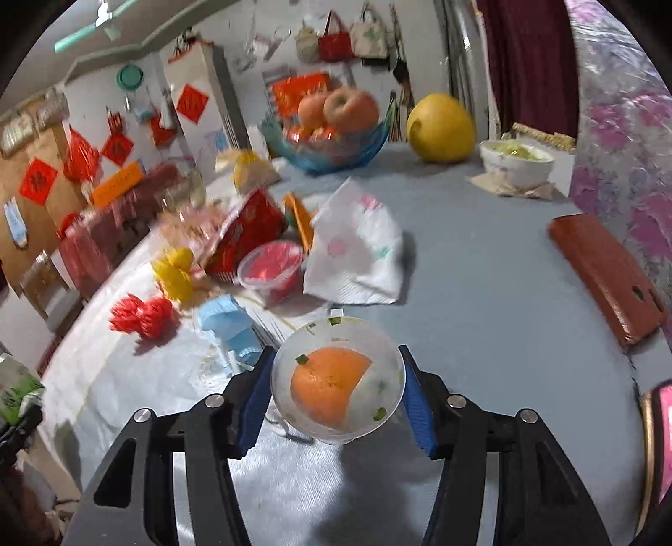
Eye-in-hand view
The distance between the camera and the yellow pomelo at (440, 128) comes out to 34.9cm.
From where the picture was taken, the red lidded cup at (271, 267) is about 21.0cm away.
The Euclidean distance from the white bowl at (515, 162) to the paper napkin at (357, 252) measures 25.1cm.
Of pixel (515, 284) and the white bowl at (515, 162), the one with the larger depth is the white bowl at (515, 162).
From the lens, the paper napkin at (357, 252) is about 20.5cm away.
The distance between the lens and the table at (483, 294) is 17.6cm.
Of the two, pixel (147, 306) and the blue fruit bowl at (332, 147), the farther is the blue fruit bowl at (332, 147).
